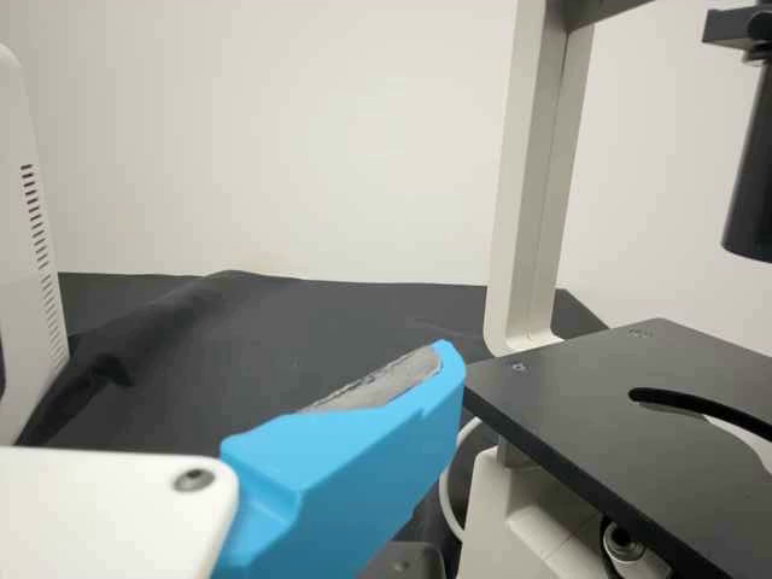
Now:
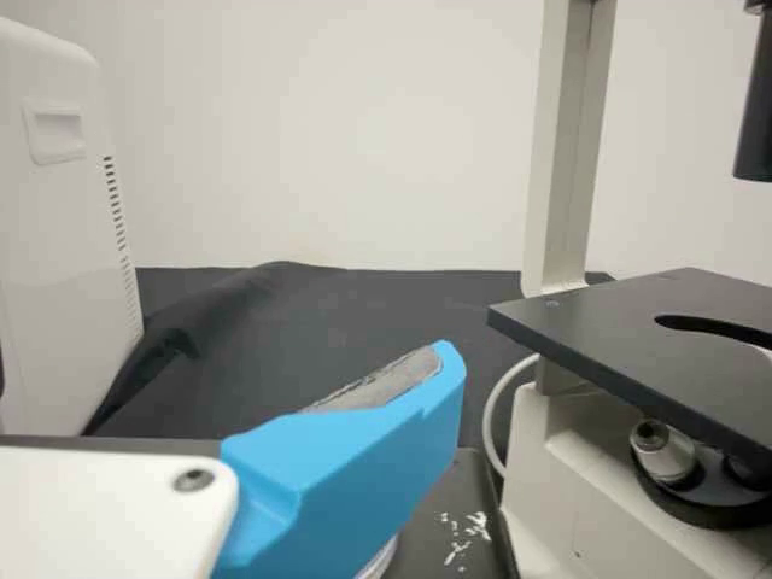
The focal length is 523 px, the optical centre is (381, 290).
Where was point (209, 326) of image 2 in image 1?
[146, 349]
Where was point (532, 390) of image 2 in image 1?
[493, 459]
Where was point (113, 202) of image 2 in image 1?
[33, 215]
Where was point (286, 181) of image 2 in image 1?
[241, 187]
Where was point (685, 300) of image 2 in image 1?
[660, 365]
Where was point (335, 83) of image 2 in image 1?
[295, 87]
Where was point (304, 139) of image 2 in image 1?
[261, 143]
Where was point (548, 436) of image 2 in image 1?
[509, 511]
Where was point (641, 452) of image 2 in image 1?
[614, 559]
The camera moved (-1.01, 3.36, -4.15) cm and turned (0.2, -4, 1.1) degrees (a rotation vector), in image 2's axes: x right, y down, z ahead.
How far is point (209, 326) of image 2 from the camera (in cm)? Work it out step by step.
Same point in image 1: (146, 349)
Lens distortion: small
Corrected for the turn = (146, 349) rotated by (-0.2, 4, -1.1) degrees = (190, 353)
Parallax in y = 353 - 326 = 27 px
Pixels from centre = 353 - 290 = 63 px
Depth = (focal length × move down - pixels from centre × move ahead) / parallax = (523 × 3.36 - 63 × (-4.15)) / 27 = (1757.28 - (-261.45)) / 27 = 2018.73 / 27 = 74.8 cm
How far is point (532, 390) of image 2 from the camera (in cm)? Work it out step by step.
Same point in image 1: (493, 459)
Lens distortion: small
Corrected for the turn = (493, 459) rotated by (-0.2, 4, -1.1) degrees = (535, 461)
Parallax in y = 461 - 390 = 71 px
Pixels from centre = 461 - 290 = 171 px
Depth = (focal length × move down - pixels from centre × move ahead) / parallax = (523 × 3.36 - 171 × (-4.15)) / 71 = (1757.28 - (-709.65)) / 71 = 2466.93 / 71 = 34.7 cm
